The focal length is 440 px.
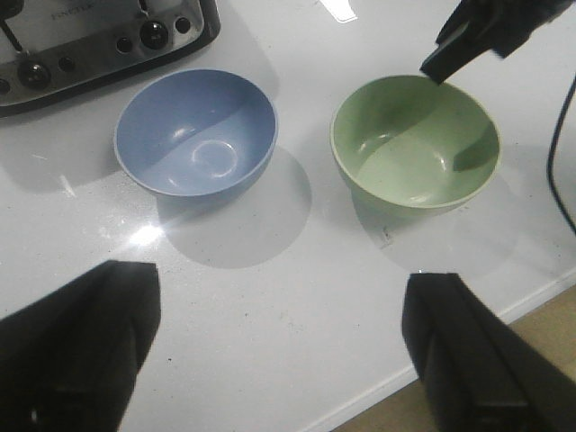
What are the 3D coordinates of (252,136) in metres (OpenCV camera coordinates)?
(-0.033, -0.055, 0.405)

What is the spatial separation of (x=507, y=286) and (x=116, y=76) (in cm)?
40.7

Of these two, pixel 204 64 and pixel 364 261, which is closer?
pixel 364 261

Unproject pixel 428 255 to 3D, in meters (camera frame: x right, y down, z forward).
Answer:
(0.115, 0.048, 0.363)

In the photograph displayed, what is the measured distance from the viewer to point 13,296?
1.161ft

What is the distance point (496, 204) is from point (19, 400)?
38.8 cm

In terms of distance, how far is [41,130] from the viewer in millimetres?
441

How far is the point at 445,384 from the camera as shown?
8.1 centimetres

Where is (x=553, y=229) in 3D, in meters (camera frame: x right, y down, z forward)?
(0.221, 0.028, 0.373)

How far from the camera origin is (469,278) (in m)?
0.35

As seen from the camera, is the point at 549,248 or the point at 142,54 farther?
the point at 142,54

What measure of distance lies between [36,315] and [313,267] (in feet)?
0.95

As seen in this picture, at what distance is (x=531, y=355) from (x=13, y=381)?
0.09 m

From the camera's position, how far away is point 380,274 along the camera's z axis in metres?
0.36

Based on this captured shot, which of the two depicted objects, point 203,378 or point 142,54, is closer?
point 203,378

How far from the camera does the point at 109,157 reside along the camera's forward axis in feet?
1.39

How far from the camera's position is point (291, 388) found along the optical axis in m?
0.32

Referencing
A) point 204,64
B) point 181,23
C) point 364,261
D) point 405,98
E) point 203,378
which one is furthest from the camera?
point 204,64

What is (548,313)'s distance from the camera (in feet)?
1.11

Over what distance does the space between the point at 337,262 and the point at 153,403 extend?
171 mm

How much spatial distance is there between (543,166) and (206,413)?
0.35 meters

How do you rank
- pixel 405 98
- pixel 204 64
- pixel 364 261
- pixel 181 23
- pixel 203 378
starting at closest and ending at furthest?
pixel 203 378, pixel 364 261, pixel 405 98, pixel 181 23, pixel 204 64

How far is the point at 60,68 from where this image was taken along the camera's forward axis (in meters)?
0.42
